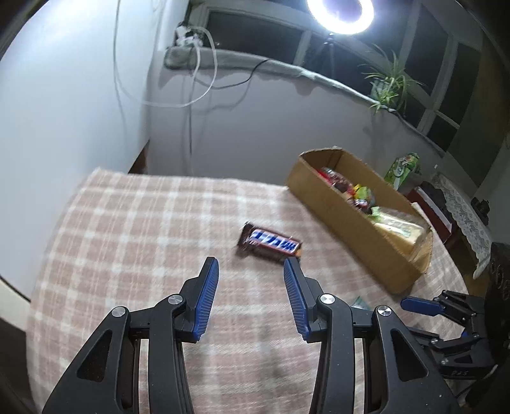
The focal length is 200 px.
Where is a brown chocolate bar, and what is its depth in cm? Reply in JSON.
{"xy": [270, 244], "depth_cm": 20.7}
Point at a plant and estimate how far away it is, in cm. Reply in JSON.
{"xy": [388, 86], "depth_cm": 48.1}
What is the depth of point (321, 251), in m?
0.24
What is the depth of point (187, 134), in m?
0.60
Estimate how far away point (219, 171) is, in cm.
72.5
